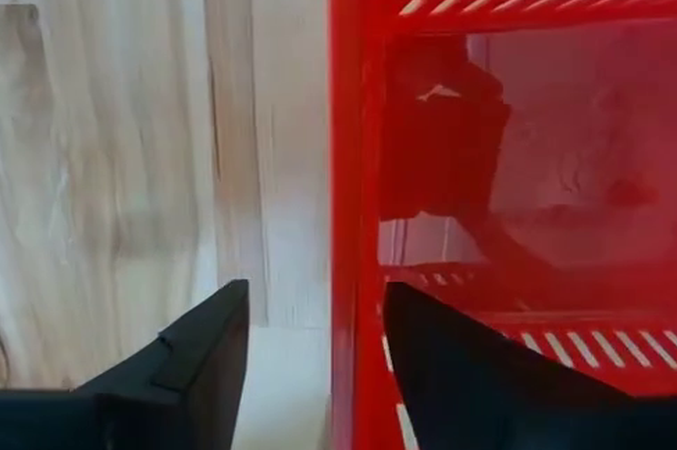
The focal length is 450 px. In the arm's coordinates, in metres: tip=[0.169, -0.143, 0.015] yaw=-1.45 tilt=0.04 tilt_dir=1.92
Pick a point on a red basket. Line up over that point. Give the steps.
Red basket: at (528, 81)
Spot straight below the gripper: (320, 245)
Offset right in the image ≈ 0.055 m
Offset up in the image ≈ 0.050 m
Image right, in the arm's axes = (cos(yaw), sin(yaw)) = (cos(-1.45), sin(-1.45)) = (0.121, -0.993)
Image up, in the arm's axes = (-sin(yaw), cos(yaw)) = (0.993, 0.121)
Move = offset right × image right + offset up × image up = 0.055 × (0.121, -0.993) + 0.050 × (0.993, 0.121) = (0.056, -0.049) m
Goal = tip + move = (0.169, -0.143) + (0.056, -0.049) = (0.225, -0.192) m
Distance to move = √(0.056² + (-0.049)²) = 0.074 m
Lined up before moving (within 0.02 m)? 0.074 ≥ 0.02, so no
